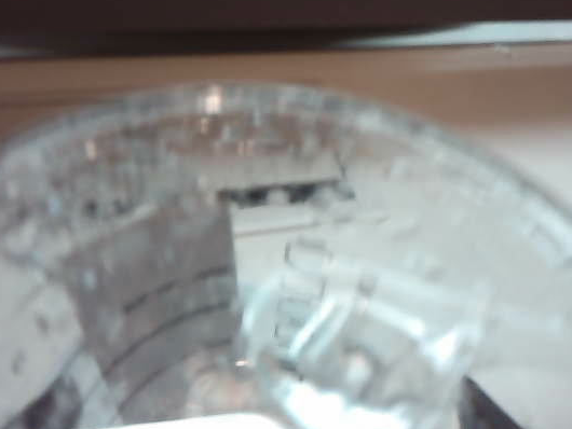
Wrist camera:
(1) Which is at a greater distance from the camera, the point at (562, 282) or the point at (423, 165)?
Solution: the point at (423, 165)
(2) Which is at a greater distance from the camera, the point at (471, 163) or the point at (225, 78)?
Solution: the point at (225, 78)
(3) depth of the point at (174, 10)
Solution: about 27.8 centimeters
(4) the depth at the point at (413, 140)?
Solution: about 26.1 centimeters
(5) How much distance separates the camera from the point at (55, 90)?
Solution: about 27.3 centimeters
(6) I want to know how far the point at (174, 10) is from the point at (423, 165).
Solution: about 16.4 centimeters
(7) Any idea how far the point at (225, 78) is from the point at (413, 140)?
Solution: about 11.8 centimeters
